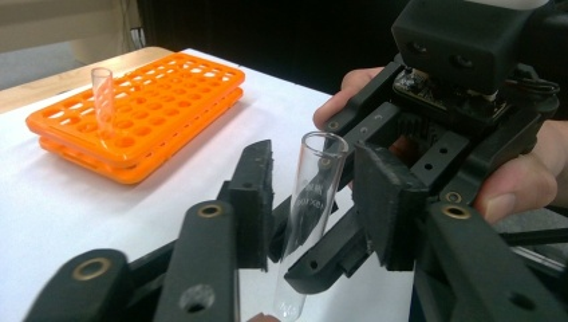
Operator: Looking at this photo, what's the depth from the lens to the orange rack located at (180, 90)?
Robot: around 36.7 cm
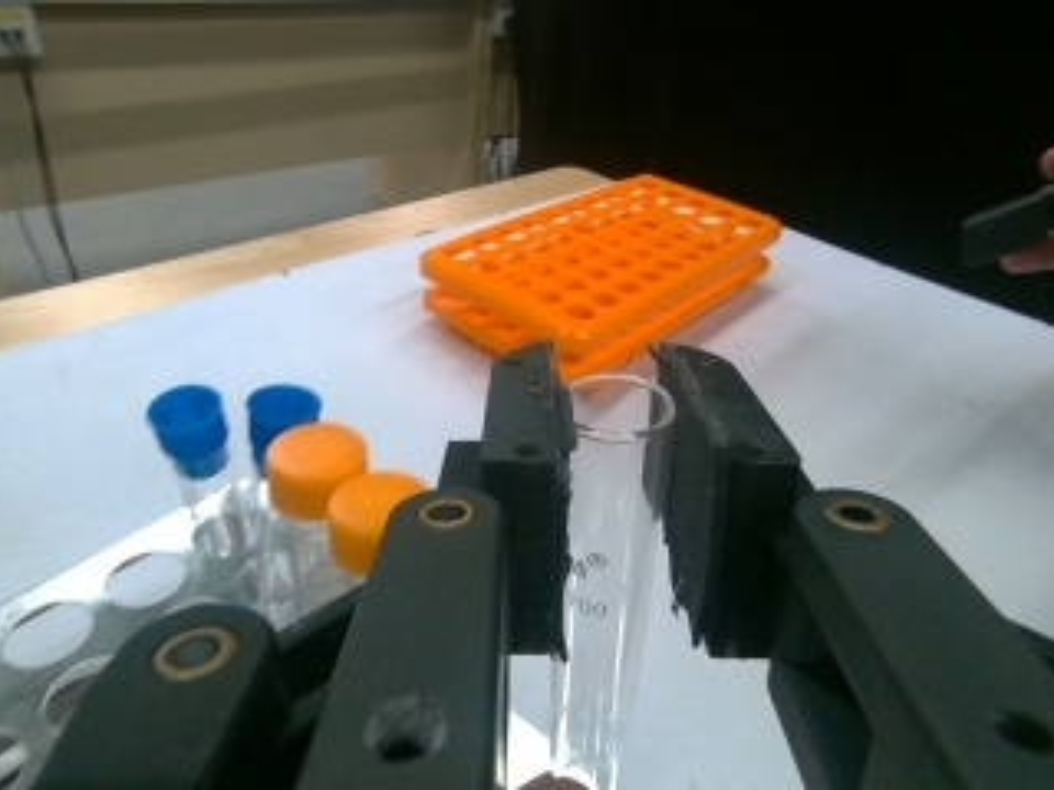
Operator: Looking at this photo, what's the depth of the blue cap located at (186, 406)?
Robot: around 16.6 cm
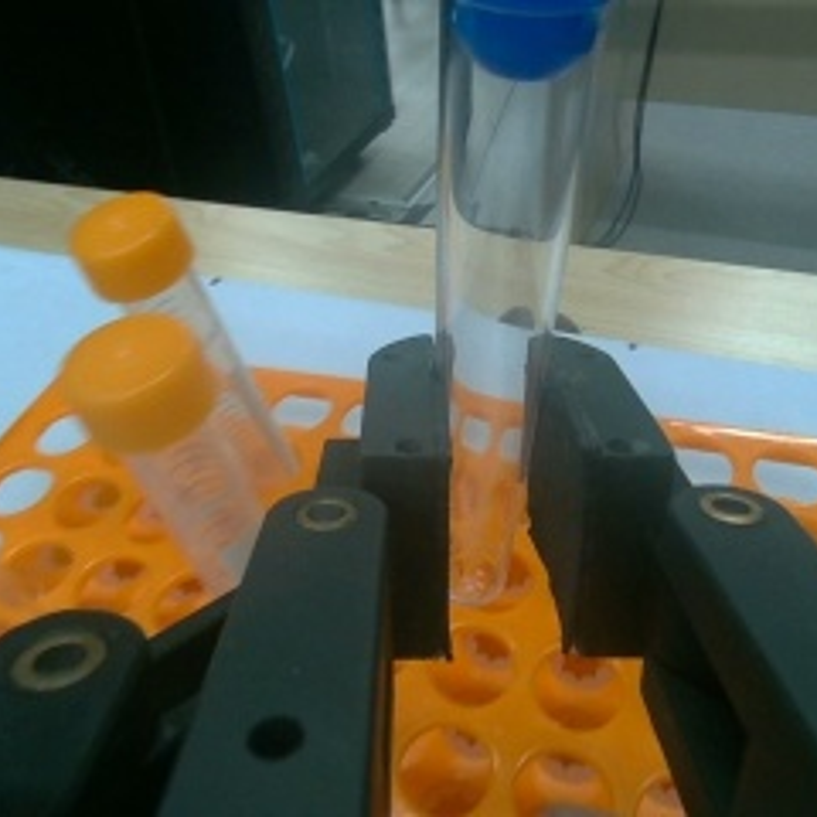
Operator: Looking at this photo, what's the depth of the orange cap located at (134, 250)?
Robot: around 13.5 cm
